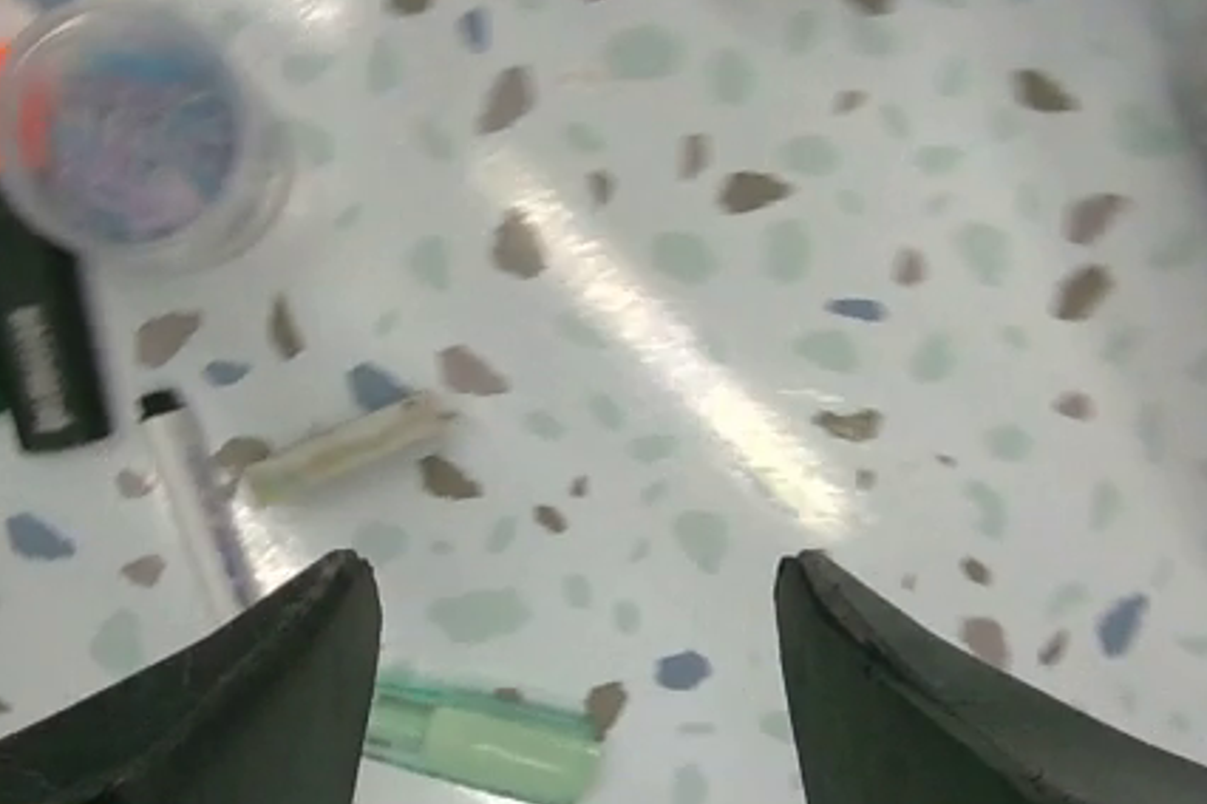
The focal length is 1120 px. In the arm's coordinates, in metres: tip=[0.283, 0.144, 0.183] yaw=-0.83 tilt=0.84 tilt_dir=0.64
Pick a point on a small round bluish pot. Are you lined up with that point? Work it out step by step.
Small round bluish pot: at (123, 134)
Spot straight below the gripper: (516, 472)
Gap right in the image: about -0.097 m
Gap up in the image: about 0.086 m
Image right, in the arm's axes = (cos(yaw), sin(yaw)) = (cos(-0.83), sin(-0.83)) = (0.675, -0.738)
Image up, in the arm's axes = (-sin(yaw), cos(yaw)) = (0.738, 0.675)
Move = gap right * image right + gap up * image up = -0.097 * (0.675, -0.738) + 0.086 * (0.738, 0.675) = (-0.002, 0.130) m
Goal = tip + move = (0.283, 0.144) + (-0.002, 0.130) = (0.281, 0.274) m
Distance to move = sqrt((-0.002)^2 + 0.130^2) = 0.130 m
Lined up (within 0.02 m)? 0.130 >= 0.02, so no
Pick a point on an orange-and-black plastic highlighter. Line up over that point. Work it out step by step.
Orange-and-black plastic highlighter: at (4, 247)
Spot straight below the gripper: (516, 472)
Gap right in the image: about -0.134 m
Gap up in the image: about 0.061 m
Image right, in the arm's axes = (cos(yaw), sin(yaw)) = (cos(-0.83), sin(-0.83)) = (0.675, -0.738)
Image up, in the arm's axes = (-sin(yaw), cos(yaw)) = (0.738, 0.675)
Move = gap right * image right + gap up * image up = -0.134 * (0.675, -0.738) + 0.061 * (0.738, 0.675) = (-0.045, 0.140) m
Goal = tip + move = (0.283, 0.144) + (-0.045, 0.140) = (0.238, 0.284) m
Distance to move = sqrt((-0.045)^2 + 0.140^2) = 0.147 m
Already lined up (within 0.02 m)? 0.147 >= 0.02, so no
